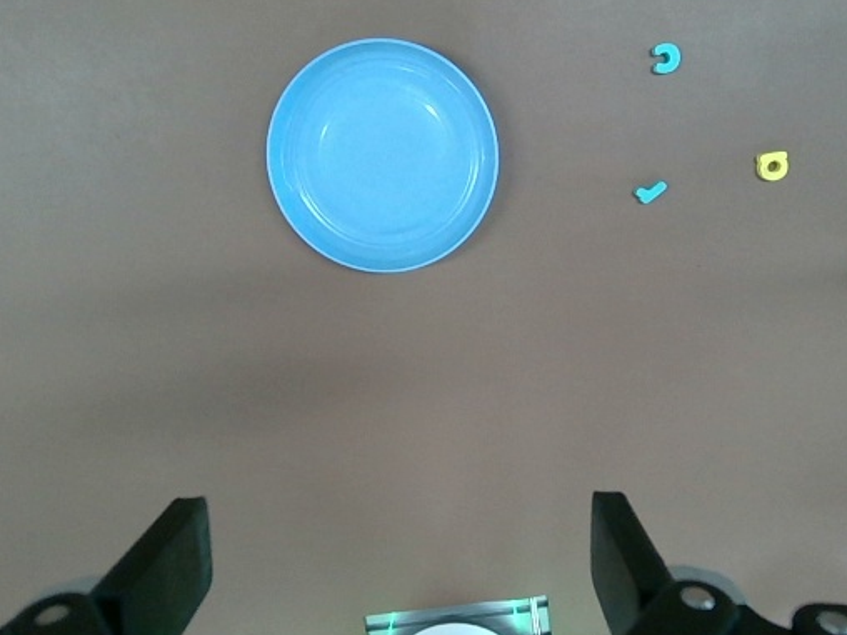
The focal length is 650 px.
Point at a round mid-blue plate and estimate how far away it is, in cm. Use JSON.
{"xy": [382, 149], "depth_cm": 56.8}
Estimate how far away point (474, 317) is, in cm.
60.5
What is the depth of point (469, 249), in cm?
59.1
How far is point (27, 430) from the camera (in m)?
0.63
